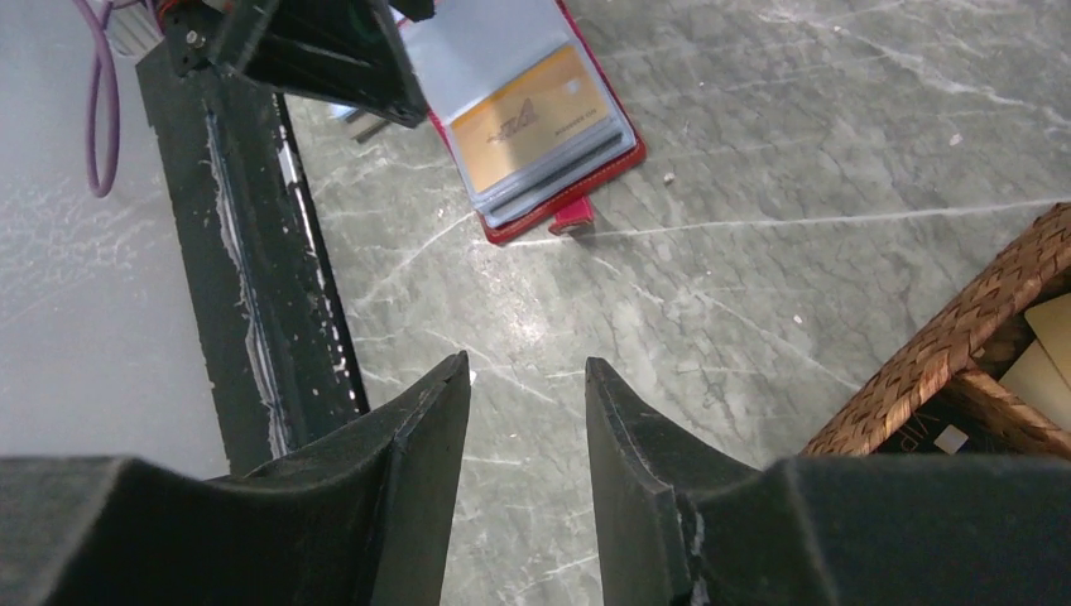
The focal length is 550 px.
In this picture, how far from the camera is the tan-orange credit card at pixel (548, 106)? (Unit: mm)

Somewhere near 305 millimetres.

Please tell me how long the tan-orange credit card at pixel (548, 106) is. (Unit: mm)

Estimated 88 millimetres.

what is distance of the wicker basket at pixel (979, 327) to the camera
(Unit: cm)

17.7 centimetres.

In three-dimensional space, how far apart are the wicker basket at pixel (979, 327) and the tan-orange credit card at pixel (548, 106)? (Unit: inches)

Looks like 8.8 inches.

